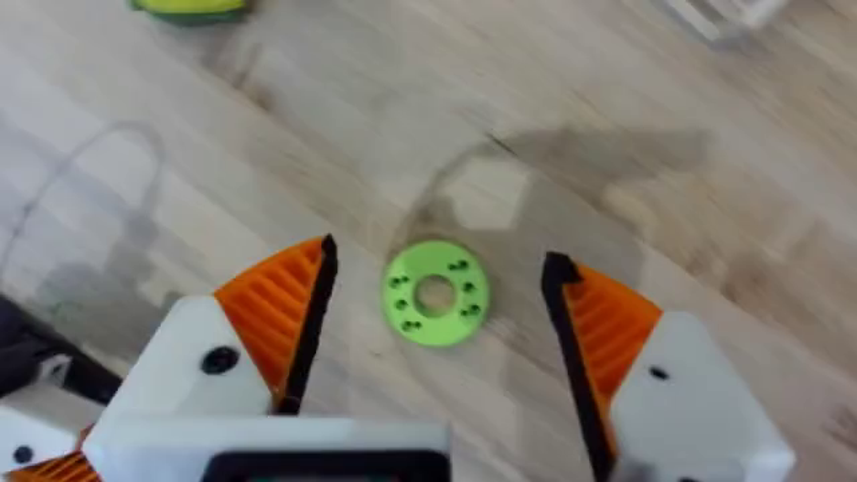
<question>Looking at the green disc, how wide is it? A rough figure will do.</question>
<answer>About 3 in.</answer>
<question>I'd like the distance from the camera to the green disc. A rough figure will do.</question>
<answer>It's roughly 16 in from the lens.</answer>
